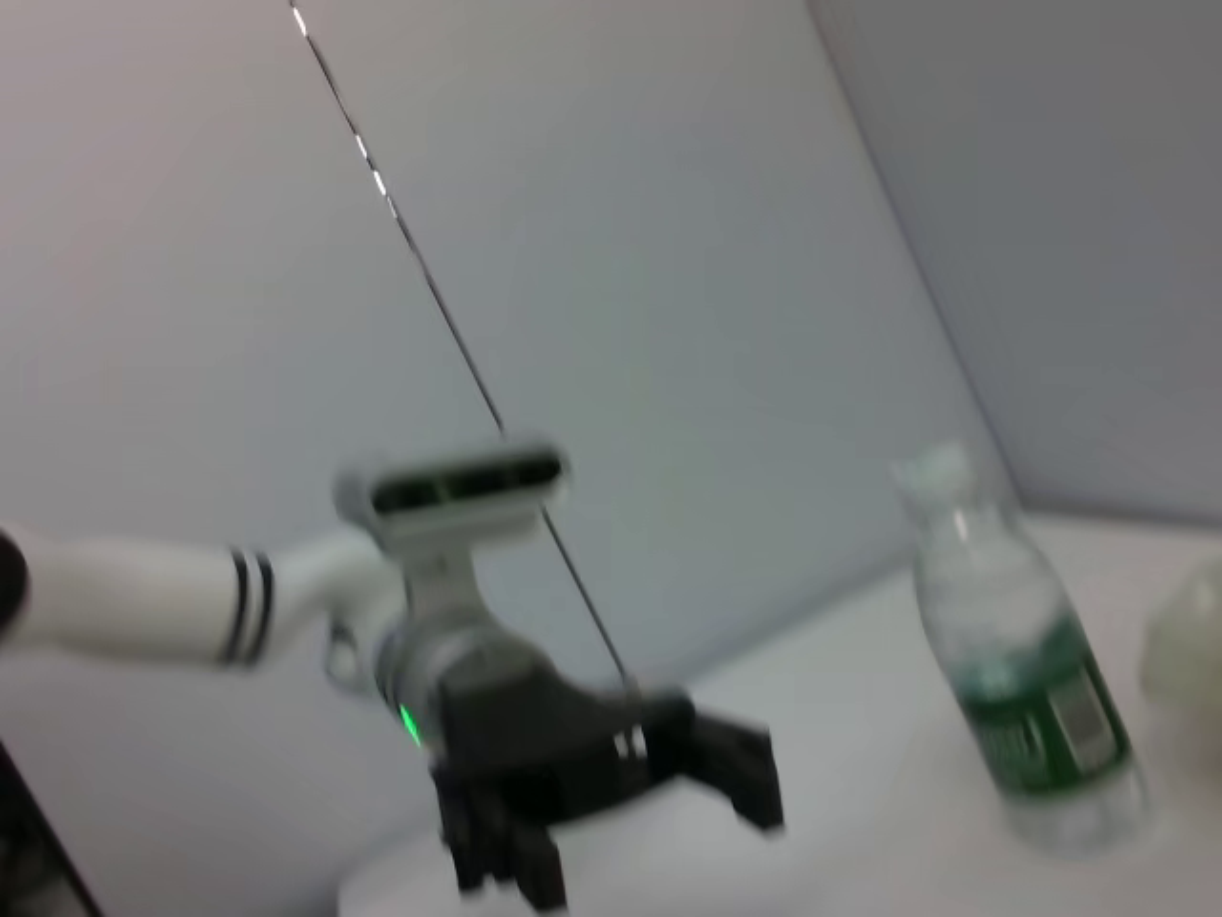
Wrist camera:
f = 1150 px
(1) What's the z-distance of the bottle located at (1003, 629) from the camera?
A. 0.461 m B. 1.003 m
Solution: A
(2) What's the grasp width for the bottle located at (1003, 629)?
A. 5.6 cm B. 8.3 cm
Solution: A
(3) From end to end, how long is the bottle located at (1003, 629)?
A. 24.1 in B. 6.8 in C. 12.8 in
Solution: B
